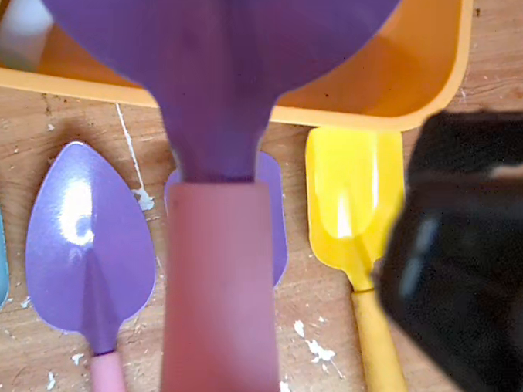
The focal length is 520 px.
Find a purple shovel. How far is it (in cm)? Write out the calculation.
Position in the image: (91, 252)
Edges: (29, 295), (137, 312)
Apparent span = √((137 - 29)² + (312 - 295)²) = 109 px
Physical span ≈ 6.1 cm
Distance = focal length × physical span / apparent span = 520 × 6.1 / 109 = 29.1 cm
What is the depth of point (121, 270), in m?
0.301
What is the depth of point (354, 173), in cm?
33.0
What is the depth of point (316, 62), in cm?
10.5
